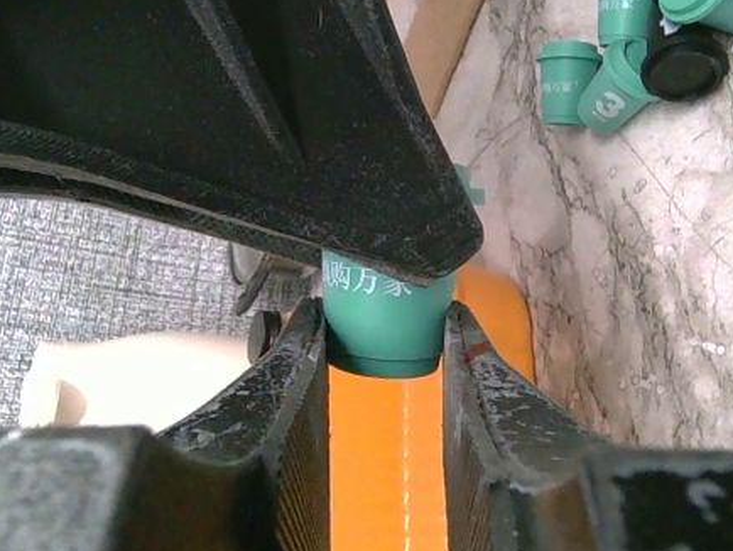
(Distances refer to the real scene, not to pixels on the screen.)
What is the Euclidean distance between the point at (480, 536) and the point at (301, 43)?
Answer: 75 millimetres
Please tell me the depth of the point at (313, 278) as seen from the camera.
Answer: 719 millimetres
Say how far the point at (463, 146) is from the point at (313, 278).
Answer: 287 millimetres
